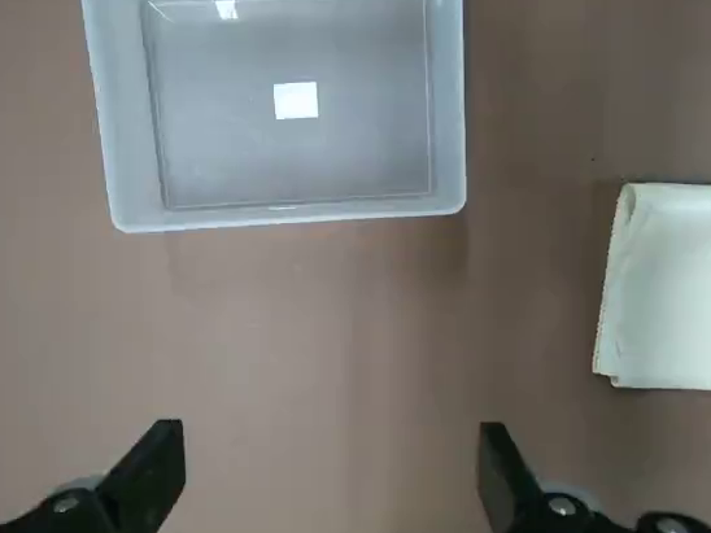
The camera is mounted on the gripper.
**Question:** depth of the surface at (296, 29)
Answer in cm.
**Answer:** 52.8

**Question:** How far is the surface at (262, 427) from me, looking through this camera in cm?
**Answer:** 59.1

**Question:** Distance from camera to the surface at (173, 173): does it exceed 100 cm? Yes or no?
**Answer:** no

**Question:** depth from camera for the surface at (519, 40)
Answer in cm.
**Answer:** 53.1

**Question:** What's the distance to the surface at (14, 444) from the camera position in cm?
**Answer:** 58.9

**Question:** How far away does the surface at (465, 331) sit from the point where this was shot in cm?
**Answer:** 57.9

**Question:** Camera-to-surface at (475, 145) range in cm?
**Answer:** 54.8

